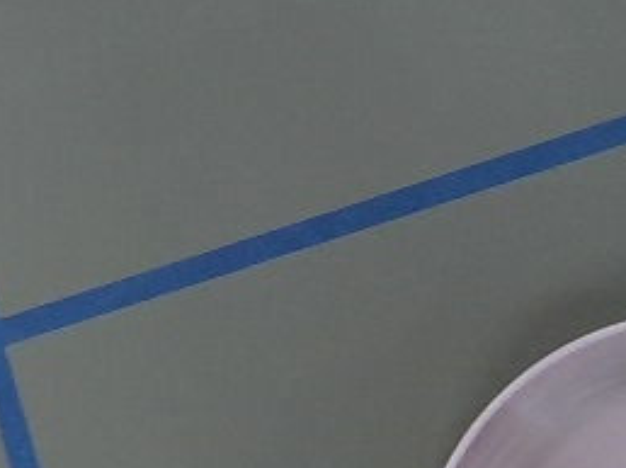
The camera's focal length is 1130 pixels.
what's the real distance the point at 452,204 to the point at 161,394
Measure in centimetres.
Roughly 12.7 centimeters.
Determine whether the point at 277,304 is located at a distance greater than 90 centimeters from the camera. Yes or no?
No.
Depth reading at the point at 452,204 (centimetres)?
Roughly 41.7 centimeters.
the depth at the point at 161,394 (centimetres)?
Roughly 40.7 centimeters.
